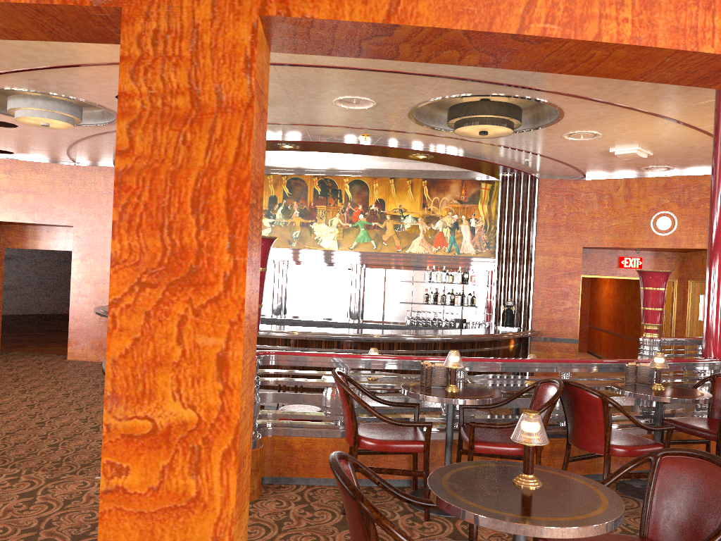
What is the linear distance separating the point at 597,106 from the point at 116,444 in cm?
594

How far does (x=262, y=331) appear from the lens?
317 inches

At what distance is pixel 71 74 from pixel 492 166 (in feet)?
19.3

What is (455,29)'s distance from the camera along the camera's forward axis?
159cm

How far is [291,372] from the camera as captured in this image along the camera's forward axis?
13.8 feet

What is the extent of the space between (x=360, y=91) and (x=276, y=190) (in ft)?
17.6

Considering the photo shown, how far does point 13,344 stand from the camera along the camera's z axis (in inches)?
528

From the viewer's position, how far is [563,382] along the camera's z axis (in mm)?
3952

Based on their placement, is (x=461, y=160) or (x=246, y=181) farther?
(x=461, y=160)

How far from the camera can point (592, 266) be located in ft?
35.2

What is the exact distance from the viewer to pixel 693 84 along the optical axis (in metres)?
1.93

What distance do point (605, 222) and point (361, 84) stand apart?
19.3 ft

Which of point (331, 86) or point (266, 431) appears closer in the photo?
point (266, 431)

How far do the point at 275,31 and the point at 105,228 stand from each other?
34.9 feet

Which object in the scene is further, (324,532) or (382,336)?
(382,336)

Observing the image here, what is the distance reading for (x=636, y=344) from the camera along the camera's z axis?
1281cm

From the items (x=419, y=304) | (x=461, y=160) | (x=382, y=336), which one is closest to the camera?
(x=382, y=336)

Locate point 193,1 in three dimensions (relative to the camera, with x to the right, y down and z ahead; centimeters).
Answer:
(-42, -69, 156)

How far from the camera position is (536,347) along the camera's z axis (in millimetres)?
10403

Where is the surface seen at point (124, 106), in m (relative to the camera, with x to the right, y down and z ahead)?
(-0.59, -0.43, 1.55)

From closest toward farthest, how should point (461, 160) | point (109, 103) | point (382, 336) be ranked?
point (109, 103), point (382, 336), point (461, 160)

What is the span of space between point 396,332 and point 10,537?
5850 mm

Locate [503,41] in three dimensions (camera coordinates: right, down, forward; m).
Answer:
(0.38, -0.63, 1.65)
